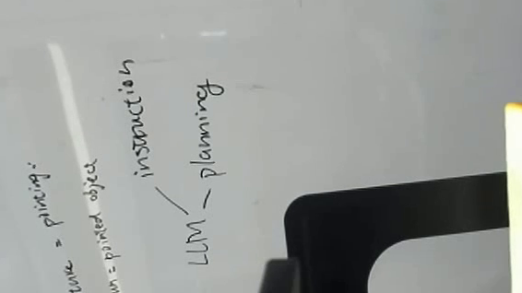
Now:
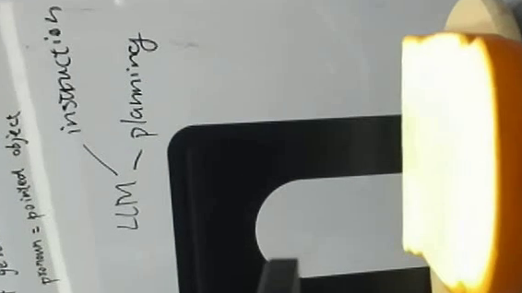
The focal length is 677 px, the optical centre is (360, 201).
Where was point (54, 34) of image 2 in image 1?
[128, 85]
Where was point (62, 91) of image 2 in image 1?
[135, 138]
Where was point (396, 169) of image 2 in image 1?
[500, 225]
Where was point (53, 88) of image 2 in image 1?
[126, 136]
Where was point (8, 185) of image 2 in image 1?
[86, 229]
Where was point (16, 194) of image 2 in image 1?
[93, 237]
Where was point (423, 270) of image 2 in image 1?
out of view
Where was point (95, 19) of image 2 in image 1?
[165, 69]
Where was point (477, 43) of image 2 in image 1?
out of view
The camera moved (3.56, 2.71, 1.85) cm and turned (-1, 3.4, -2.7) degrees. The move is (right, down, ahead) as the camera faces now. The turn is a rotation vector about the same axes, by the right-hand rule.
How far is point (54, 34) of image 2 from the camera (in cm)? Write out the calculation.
Same point in image 1: (128, 85)
Lens distortion: small
With the camera's turn undone = (128, 85) rotated by (1, -3.4, 2.7) degrees = (87, 58)
Disparity in x = 87 - 54 = 33 px
Pixels from centre = 87 - 360 = -273 px
Depth = (focal length * move right - pixels from centre * move ahead) / disparity = (677 * 3.56 - (-273) * 1.85) / 33 = (2410.12 - (-505.05)) / 33 = 2915.17 / 33 = 88.3 cm
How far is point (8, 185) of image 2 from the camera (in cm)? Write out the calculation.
Same point in image 1: (86, 229)
Lens distortion: small
With the camera's turn undone = (86, 229) rotated by (1, -3.4, 2.7) degrees = (37, 204)
Disparity in x = 37 - 8 = 29 px
Pixels from centre = 37 - 360 = -323 px
Depth = (focal length * move right - pixels from centre * move ahead) / disparity = (677 * 3.56 - (-323) * 1.85) / 29 = (2410.12 - (-597.55)) / 29 = 3007.67 / 29 = 103.7 cm
